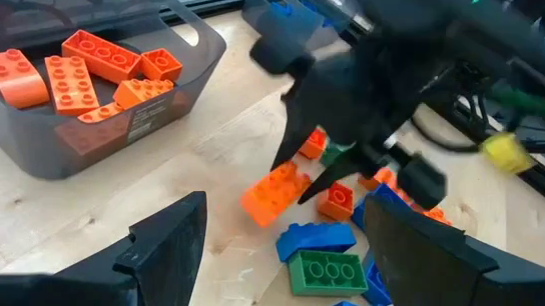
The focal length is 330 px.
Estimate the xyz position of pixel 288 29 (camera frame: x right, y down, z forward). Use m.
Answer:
(0.024, -0.192, 0.507)

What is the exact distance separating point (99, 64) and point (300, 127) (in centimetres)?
20.0

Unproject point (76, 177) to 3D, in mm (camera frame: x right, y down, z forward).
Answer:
(-157, 20, 251)

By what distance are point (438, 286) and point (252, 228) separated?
0.23m

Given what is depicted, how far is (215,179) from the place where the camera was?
0.31 m

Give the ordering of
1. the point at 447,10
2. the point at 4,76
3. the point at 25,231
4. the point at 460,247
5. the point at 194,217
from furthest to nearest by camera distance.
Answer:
the point at 4,76, the point at 25,231, the point at 447,10, the point at 194,217, the point at 460,247

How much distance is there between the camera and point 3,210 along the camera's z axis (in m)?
0.21

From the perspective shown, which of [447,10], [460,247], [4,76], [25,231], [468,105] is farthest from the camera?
[468,105]

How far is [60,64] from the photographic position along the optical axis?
0.28 metres

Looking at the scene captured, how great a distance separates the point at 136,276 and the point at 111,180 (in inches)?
9.15

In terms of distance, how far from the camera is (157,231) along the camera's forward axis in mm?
75

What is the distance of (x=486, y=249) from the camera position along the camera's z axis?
6.9 centimetres

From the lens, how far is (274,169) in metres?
0.31

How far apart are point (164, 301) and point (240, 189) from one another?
0.25m

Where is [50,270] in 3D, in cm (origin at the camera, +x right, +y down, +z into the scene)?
(-14.7, 7.8, 20.5)

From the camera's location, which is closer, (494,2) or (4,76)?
(494,2)

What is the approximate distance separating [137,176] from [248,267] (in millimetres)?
123

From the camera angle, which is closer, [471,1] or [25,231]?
[471,1]

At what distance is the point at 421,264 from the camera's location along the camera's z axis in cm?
7.6

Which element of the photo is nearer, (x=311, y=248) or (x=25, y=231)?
(x=25, y=231)

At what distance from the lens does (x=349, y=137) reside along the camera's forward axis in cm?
20.9

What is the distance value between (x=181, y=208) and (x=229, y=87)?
33.6 centimetres

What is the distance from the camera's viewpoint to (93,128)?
0.726 ft
